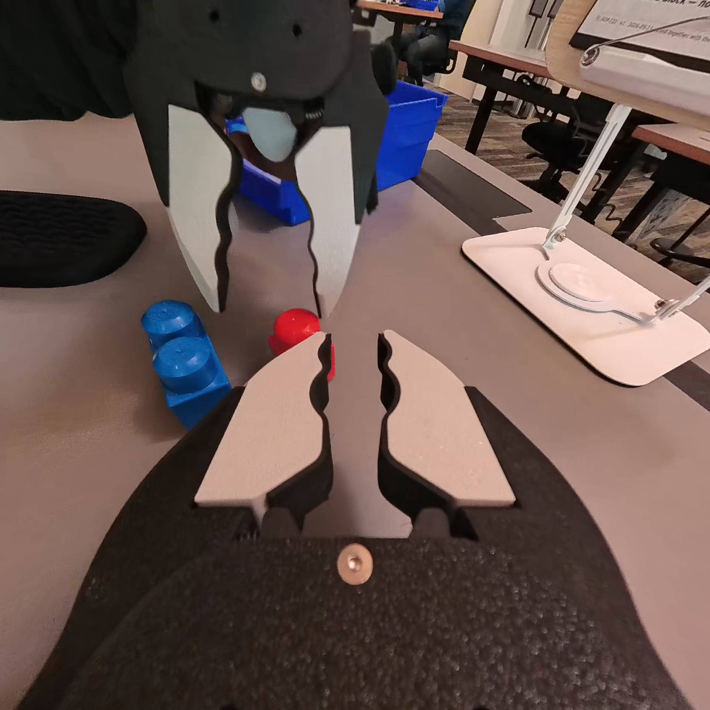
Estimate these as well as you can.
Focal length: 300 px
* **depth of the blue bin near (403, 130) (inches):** 15.0
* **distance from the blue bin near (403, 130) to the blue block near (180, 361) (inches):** 15.8
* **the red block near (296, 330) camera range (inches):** 6.7
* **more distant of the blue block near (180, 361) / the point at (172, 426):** point at (172, 426)
